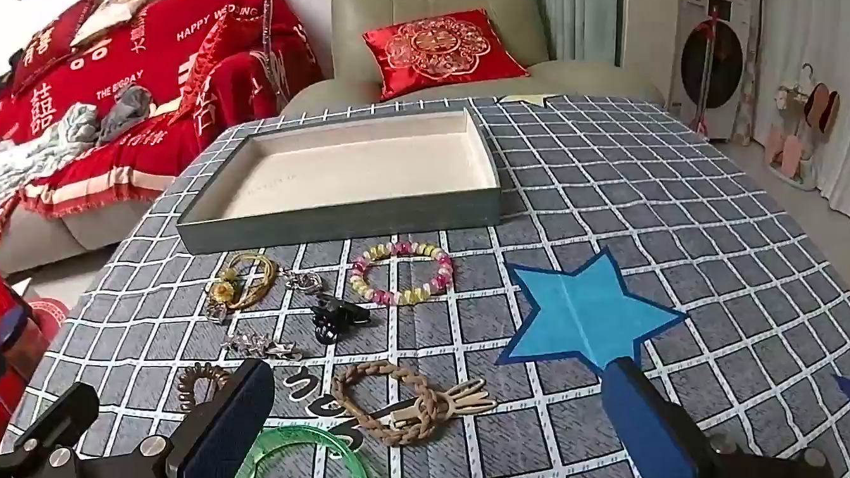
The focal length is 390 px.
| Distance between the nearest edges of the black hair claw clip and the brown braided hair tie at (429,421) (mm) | 29 |
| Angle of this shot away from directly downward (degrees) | 53 |
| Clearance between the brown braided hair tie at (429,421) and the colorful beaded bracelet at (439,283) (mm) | 46 |
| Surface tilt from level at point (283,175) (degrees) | 0 |
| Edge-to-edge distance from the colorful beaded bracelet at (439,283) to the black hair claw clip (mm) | 15 |
